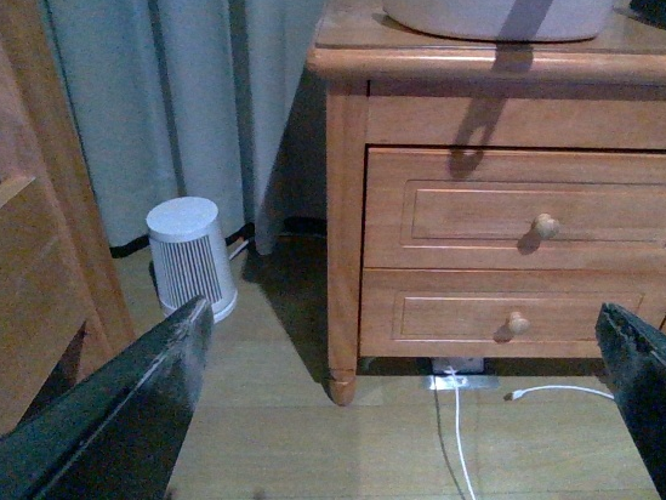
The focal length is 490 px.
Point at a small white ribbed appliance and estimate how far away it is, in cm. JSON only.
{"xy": [193, 259], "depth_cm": 75.7}
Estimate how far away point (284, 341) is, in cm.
80.6
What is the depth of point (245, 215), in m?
0.971
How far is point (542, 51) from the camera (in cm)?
41.7
